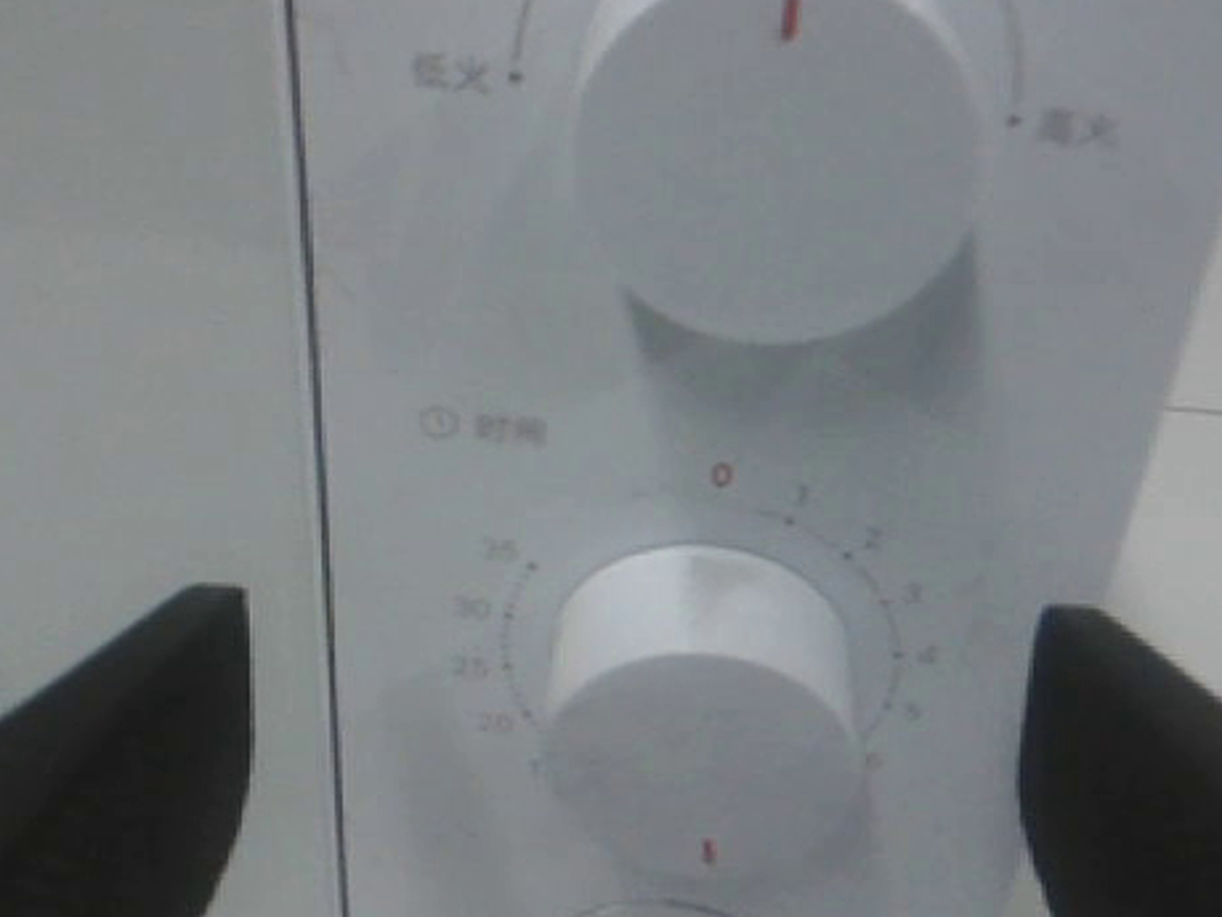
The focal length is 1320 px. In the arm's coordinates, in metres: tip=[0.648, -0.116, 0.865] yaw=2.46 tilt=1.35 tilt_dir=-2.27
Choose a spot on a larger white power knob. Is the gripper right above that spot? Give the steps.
Larger white power knob: pixel (782, 123)
Where the gripper would land: below the image
Gap right in the image ~ 0.007 m
Gap up in the image ~ 0.022 m
Image right, in the arm's axes = (cos(yaw), sin(yaw)) = (cos(2.46), sin(2.46)) = (-0.777, 0.630)
Image up, in the arm's axes = (-sin(yaw), cos(yaw)) = (-0.630, -0.777)
Move = gap right * image right + gap up * image up = 0.007 * (-0.777, 0.630) + 0.022 * (-0.630, -0.777) = (-0.019, -0.013) m
Target = tip + move = (0.648, -0.116) + (-0.019, -0.013) = (0.629, -0.129) m
Distance to move = sqrt((-0.019)**2 + (-0.013)**2) = 0.023 m
Lined up (within 0.02 m)? 0.023 >= 0.02, so no
